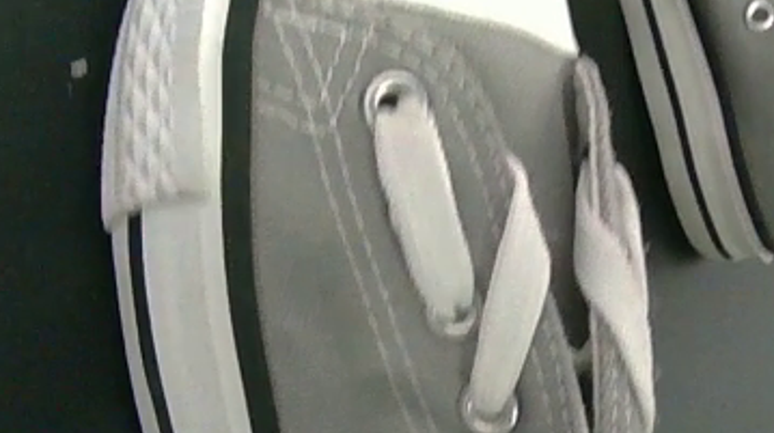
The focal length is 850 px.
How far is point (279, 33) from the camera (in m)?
0.119
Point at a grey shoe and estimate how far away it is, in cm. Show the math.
Pixel: (374, 222)
Opposite edges: (117, 265), (632, 196)
Apparent span = √((632 - 117)² + (265 - 196)²) = 520 px
Real span ≈ 8.2 cm
Depth = focal length × real span / apparent span = 850 × 8.2 / 520 = 13.4 cm
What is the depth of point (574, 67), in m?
0.150
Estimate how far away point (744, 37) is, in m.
0.248
